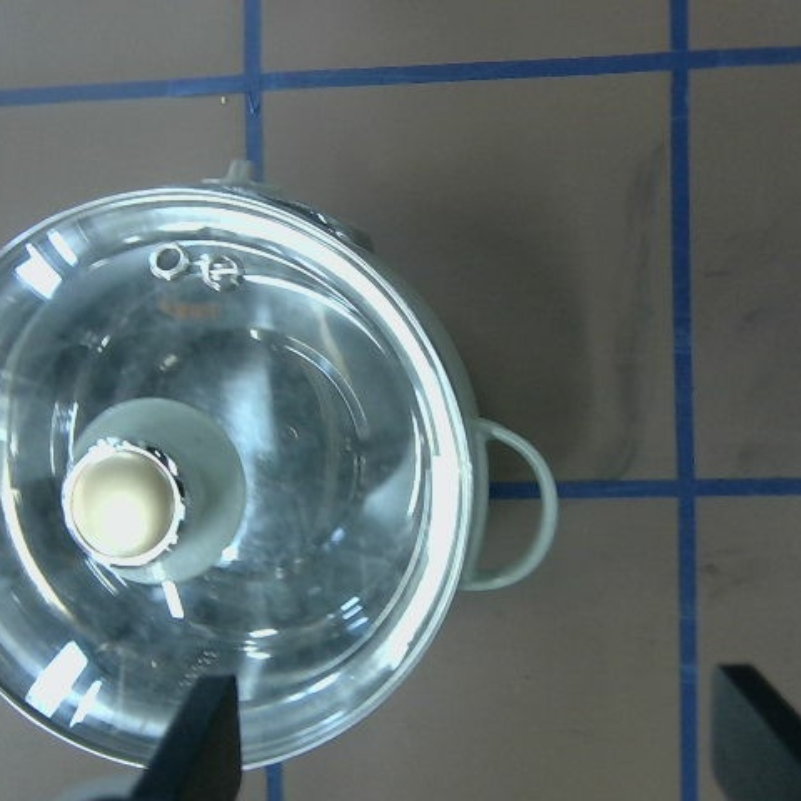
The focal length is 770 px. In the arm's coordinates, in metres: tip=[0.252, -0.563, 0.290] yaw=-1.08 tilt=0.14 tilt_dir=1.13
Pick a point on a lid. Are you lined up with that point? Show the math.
Lid: pixel (191, 451)
Going straight down, the gripper lands at: (473, 550)
Offset right in the image ≈ -0.100 m
Offset up in the image ≈ 0.043 m
Image right, in the arm's axes = (cos(yaw), sin(yaw)) = (cos(-1.08), sin(-1.08)) = (0.471, -0.882)
Image up, in the arm's axes = (-sin(yaw), cos(yaw)) = (0.882, 0.471)
Move = offset right × image right + offset up × image up = -0.100 × (0.471, -0.882) + 0.043 × (0.882, 0.471) = (-0.009, 0.108) m
New position = tip + move = (0.252, -0.563) + (-0.009, 0.108) = (0.243, -0.455) m
Distance to move = √((-0.009)² + 0.108²) = 0.108 m
Lined up (within 0.02 m)? 0.108 ≥ 0.02, so no
